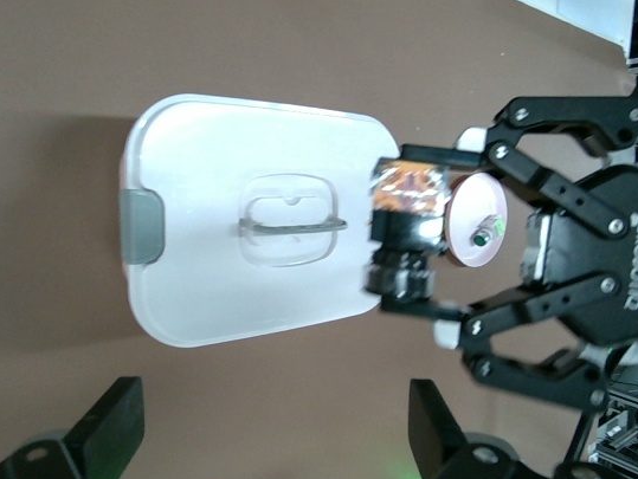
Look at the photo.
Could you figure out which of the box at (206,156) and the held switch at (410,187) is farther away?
the box
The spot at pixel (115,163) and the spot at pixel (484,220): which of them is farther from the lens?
the spot at pixel (484,220)
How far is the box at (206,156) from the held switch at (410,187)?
around 24.9 centimeters
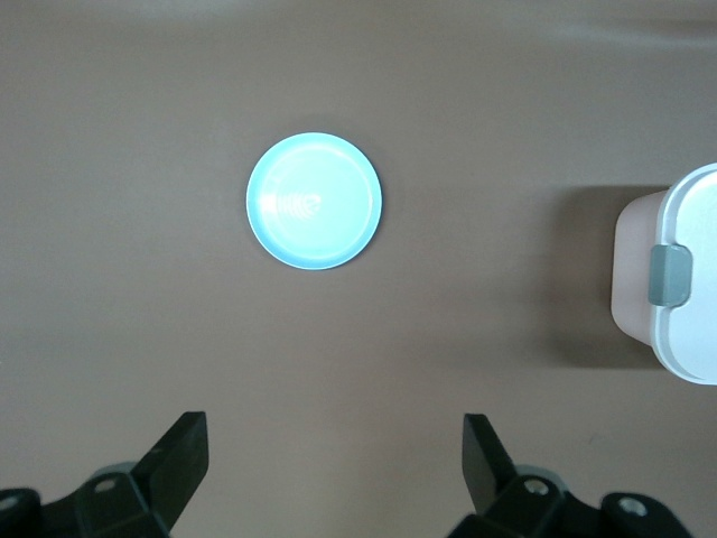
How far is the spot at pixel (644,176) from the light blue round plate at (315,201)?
around 46.1 centimeters
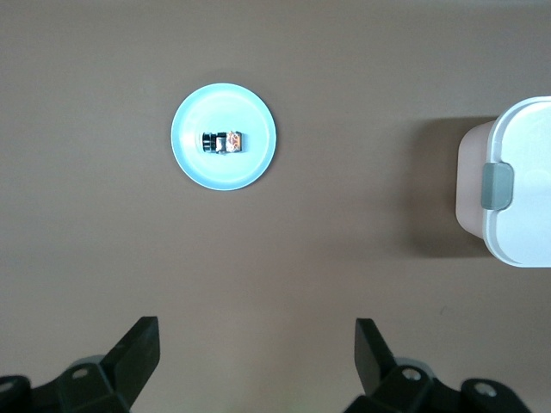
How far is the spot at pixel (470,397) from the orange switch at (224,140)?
around 53.9 centimeters
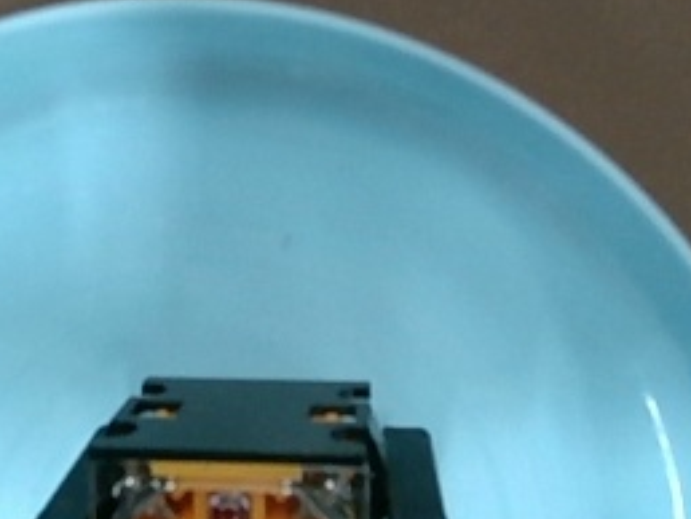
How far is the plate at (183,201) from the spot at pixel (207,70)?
around 2.2 centimeters
